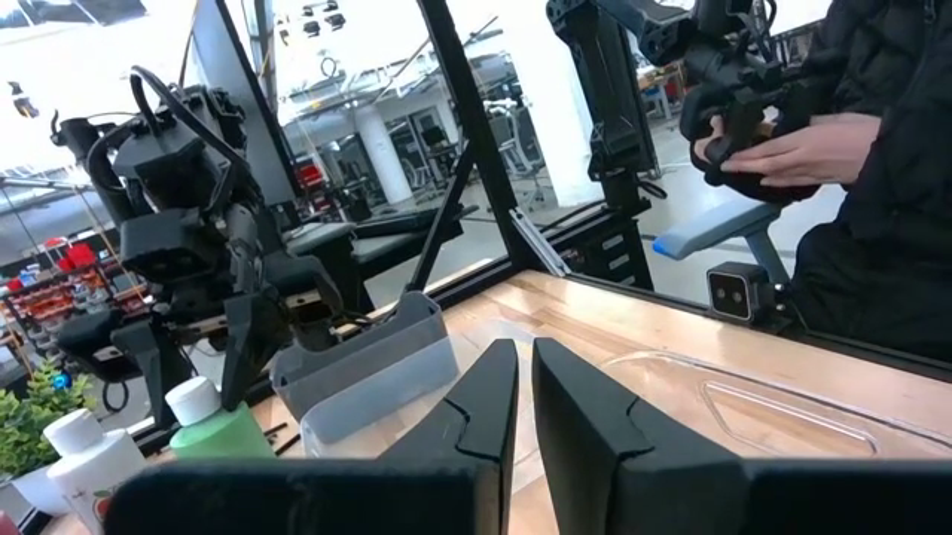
What translation, in centimetres, carries the fingertip point onto the white bottle? Express it along the camera axes: x right, y down, z forward.
=> (-32.1, 14.7, 27.5)
